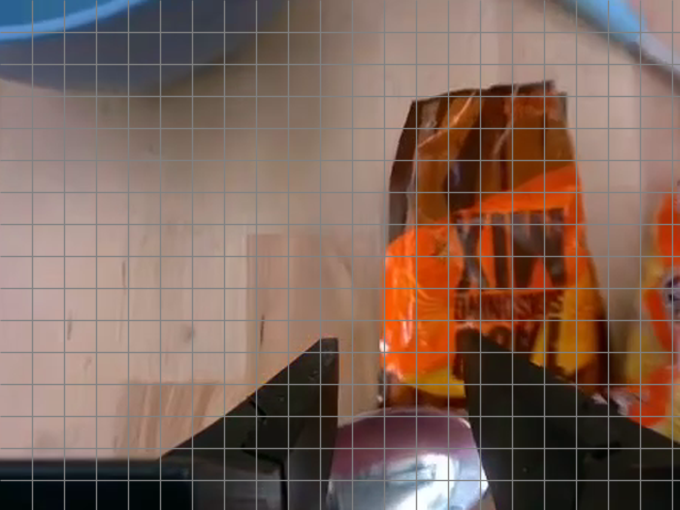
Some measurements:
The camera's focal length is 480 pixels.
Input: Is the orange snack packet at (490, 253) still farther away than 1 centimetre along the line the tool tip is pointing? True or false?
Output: True
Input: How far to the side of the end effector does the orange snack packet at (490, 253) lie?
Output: 2.6 centimetres right
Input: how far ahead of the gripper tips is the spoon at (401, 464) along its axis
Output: Approximately 1.0 centimetres
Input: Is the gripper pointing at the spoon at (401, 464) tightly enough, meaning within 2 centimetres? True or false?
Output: False
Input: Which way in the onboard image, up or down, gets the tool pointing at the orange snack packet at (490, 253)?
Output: Up
